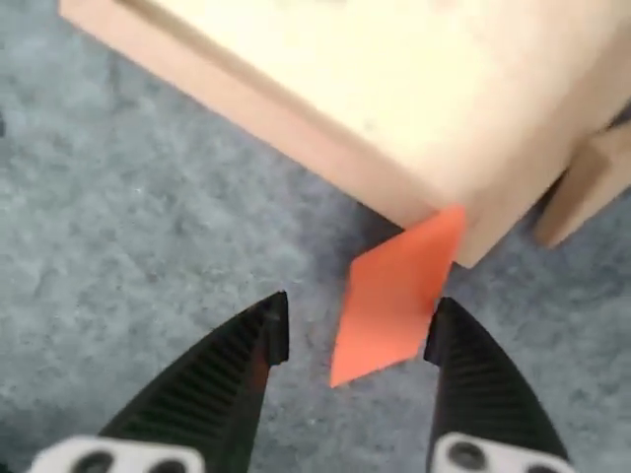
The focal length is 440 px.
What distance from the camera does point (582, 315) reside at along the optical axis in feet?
0.47

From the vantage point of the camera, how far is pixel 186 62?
4.07 inches

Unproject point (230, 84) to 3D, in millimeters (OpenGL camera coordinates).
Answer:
(-22, 36, -105)

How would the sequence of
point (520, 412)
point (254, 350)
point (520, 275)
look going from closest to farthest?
point (520, 412)
point (254, 350)
point (520, 275)

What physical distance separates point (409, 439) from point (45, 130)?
156 mm

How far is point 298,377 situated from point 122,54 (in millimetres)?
112

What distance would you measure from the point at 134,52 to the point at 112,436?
81mm

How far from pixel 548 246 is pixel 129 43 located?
121mm

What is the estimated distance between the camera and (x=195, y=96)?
0.11 metres

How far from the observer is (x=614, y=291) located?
138 millimetres

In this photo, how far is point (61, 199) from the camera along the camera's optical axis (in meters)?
0.13

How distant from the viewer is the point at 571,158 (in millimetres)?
114

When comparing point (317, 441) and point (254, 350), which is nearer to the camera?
point (254, 350)

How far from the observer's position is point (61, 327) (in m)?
0.15

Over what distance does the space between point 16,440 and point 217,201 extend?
0.443ft

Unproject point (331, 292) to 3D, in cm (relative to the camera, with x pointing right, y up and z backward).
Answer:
(0.2, -1.7, -14.0)

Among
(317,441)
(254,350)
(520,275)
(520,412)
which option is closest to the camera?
(520,412)

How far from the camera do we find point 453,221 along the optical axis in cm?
11.4

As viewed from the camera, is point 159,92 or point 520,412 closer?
point 520,412

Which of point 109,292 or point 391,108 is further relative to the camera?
point 109,292

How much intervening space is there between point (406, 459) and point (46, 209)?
152mm

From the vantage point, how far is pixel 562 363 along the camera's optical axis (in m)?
0.15

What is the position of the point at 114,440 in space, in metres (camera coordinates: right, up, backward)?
(-0.035, -0.034, -0.075)
